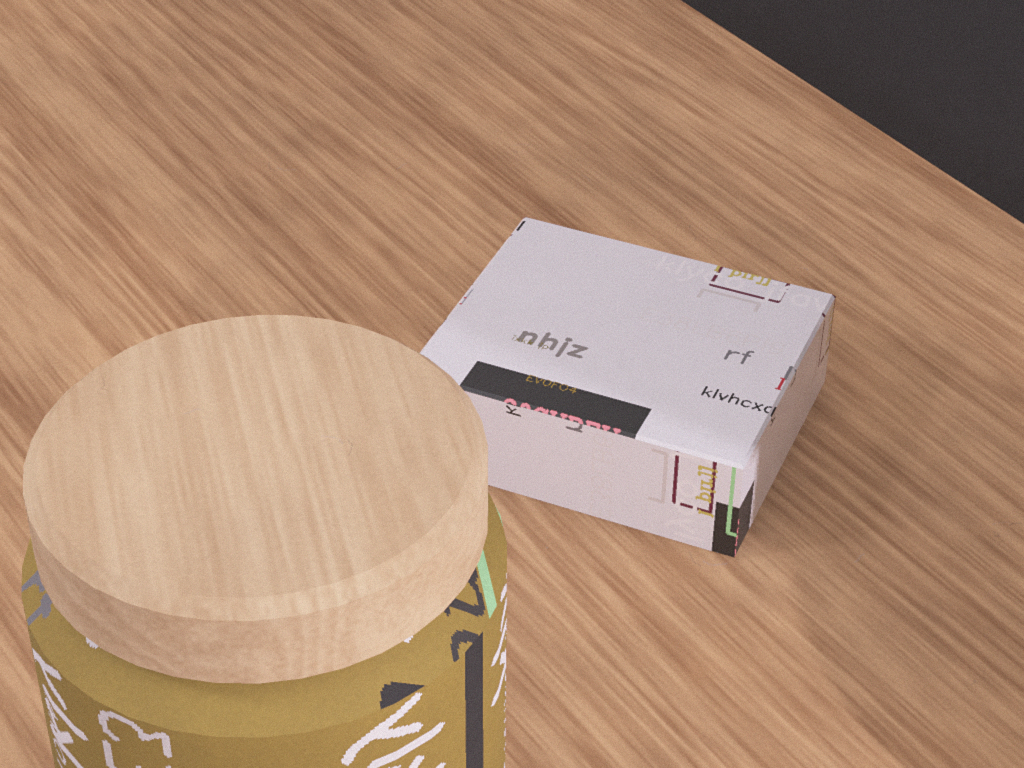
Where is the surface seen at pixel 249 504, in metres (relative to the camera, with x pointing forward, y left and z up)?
(0.265, 0.034, -0.015)

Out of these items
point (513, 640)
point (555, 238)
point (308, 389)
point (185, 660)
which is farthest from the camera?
point (555, 238)

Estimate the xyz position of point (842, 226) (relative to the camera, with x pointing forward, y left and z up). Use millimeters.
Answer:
(585, -93, 44)

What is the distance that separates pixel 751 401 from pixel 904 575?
0.174 feet

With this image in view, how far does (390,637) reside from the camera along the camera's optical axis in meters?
0.262

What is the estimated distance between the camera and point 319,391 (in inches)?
11.15

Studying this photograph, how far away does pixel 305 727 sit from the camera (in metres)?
0.262

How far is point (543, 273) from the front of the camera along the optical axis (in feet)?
1.697

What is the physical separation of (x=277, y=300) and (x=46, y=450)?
28.4 cm

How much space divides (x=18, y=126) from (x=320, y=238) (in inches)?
4.38

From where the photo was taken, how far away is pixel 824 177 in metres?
0.605

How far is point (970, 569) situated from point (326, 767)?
0.809ft

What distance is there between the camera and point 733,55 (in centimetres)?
66.0

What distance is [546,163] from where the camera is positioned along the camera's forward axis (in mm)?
610

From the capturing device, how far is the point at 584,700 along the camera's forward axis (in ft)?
1.457

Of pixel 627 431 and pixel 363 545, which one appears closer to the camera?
pixel 363 545

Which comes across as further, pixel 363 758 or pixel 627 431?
pixel 627 431
